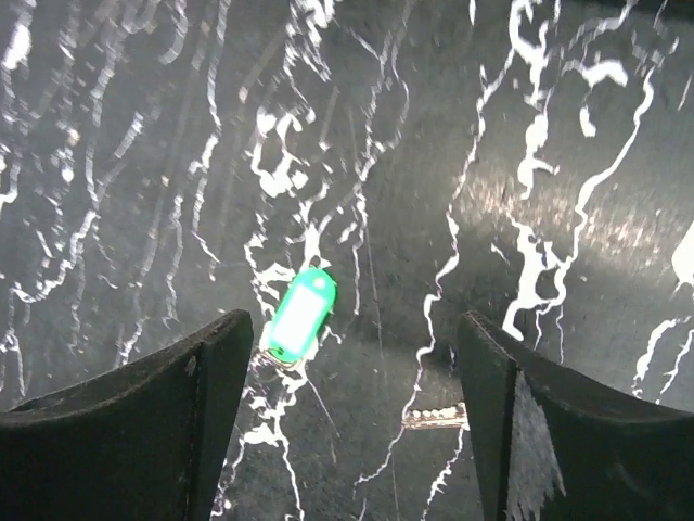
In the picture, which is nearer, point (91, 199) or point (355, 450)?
point (355, 450)

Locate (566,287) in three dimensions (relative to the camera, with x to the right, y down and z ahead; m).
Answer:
(0.091, 0.011, 0.190)

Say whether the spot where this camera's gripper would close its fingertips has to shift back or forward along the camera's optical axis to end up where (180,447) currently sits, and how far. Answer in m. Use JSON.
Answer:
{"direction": "back", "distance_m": 0.056}

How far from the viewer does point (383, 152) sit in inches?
8.47

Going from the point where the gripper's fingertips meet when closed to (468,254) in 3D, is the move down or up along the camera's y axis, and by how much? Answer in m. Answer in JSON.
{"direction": "up", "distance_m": 0.022}

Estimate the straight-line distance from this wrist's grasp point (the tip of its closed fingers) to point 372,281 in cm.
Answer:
7.1

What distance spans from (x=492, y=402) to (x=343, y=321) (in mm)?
128

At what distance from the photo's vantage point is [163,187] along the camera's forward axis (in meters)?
0.26

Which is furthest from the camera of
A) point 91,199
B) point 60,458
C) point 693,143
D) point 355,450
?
point 91,199

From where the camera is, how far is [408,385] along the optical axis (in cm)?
21.4

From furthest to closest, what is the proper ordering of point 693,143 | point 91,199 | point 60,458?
point 91,199, point 693,143, point 60,458

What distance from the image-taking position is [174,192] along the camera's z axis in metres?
0.26

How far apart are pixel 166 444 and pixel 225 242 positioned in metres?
0.17

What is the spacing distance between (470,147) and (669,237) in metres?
0.09

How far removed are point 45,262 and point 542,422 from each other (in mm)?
304

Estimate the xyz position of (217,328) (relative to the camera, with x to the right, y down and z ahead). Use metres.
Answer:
(-0.035, 0.018, 0.129)

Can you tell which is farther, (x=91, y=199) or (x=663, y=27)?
(x=91, y=199)

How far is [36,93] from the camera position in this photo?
0.29 m

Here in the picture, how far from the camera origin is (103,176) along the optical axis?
10.72 inches

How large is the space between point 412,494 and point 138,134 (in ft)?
0.77

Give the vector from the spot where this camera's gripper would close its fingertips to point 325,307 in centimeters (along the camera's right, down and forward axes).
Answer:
(-1.1, 0.3, 7.5)

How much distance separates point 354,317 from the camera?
0.22 meters

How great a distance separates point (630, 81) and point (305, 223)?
15.1cm

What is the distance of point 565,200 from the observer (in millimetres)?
189

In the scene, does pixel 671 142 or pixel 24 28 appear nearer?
pixel 671 142

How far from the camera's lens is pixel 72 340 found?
0.932 feet

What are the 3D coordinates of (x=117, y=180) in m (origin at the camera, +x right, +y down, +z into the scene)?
(-0.127, -0.044, 0.269)
